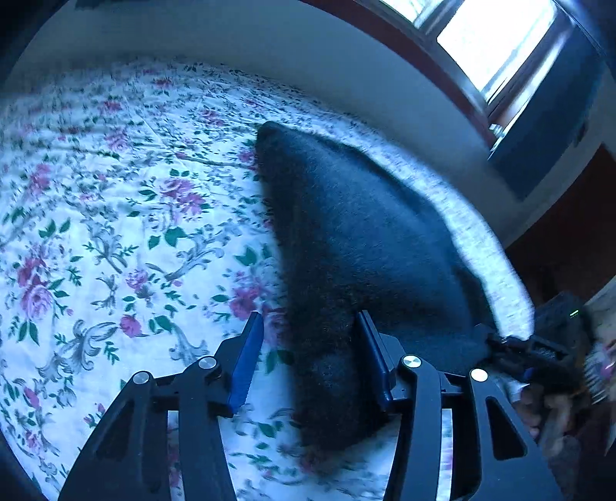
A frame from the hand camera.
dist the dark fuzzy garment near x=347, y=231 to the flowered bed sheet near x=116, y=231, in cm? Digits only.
15

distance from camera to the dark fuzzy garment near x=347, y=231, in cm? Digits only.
15

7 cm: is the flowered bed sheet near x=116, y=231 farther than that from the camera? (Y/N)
Y

